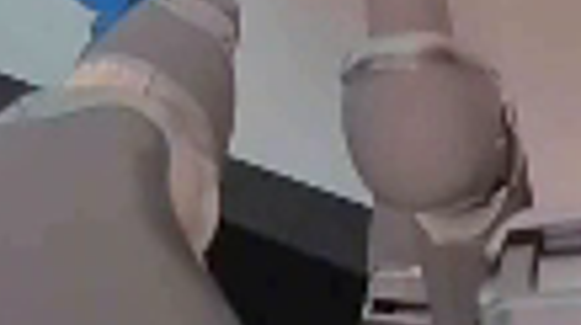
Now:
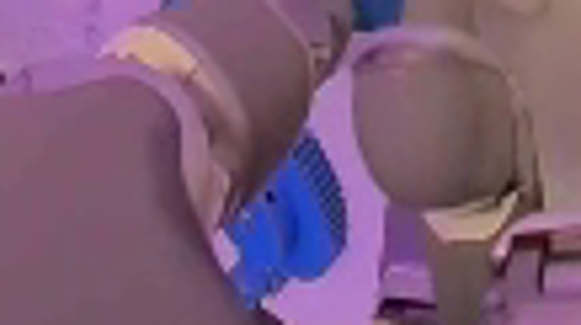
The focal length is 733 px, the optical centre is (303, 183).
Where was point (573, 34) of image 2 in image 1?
out of view
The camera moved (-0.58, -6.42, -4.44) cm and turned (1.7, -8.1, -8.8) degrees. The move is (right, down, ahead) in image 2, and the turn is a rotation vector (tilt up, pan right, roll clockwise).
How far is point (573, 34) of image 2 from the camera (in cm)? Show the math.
In image 1: out of view, so can't triangulate
Depth by eye ≈ 14.9 cm
